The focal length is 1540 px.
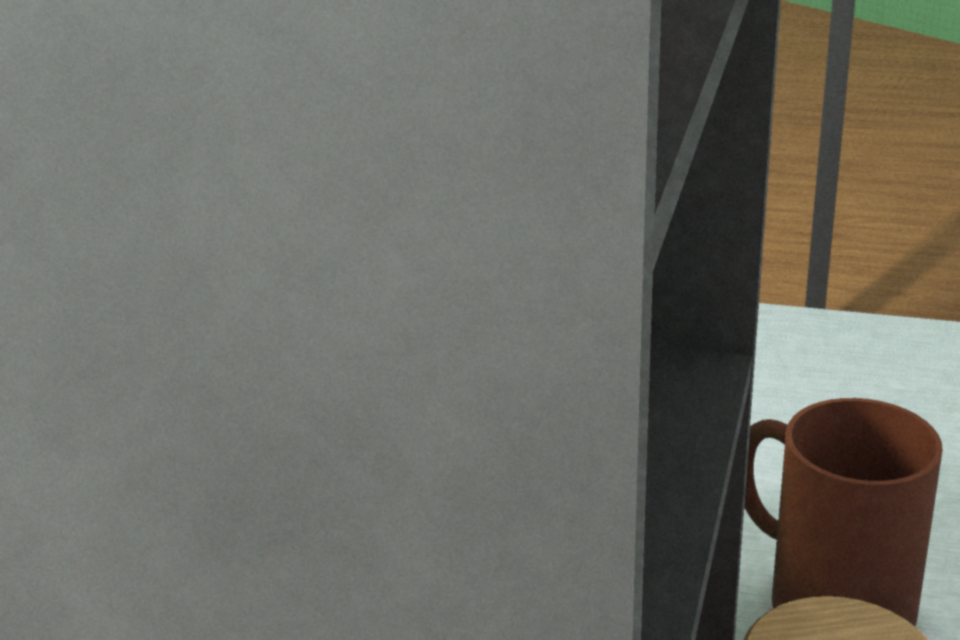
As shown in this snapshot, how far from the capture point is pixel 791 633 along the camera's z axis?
1.989 ft

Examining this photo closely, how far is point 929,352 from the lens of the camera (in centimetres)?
102.2

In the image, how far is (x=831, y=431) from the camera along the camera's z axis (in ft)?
2.601

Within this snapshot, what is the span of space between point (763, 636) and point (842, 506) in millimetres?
146

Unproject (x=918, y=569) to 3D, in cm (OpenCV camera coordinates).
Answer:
(21.8, 12.4, 76.3)

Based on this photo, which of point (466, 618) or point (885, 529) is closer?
point (466, 618)

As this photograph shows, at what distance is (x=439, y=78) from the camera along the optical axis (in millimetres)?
276

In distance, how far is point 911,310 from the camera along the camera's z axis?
2926 millimetres

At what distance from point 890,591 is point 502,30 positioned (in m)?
0.559

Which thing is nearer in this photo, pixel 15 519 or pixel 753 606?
pixel 15 519

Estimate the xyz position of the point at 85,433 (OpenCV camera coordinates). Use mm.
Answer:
(-87, 25, 341)

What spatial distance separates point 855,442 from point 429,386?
1.740 ft

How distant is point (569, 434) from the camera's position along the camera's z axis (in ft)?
1.007

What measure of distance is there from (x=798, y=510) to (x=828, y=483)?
29mm

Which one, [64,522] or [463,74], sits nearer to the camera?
[463,74]

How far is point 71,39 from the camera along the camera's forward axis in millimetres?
292

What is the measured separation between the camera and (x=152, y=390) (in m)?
0.330
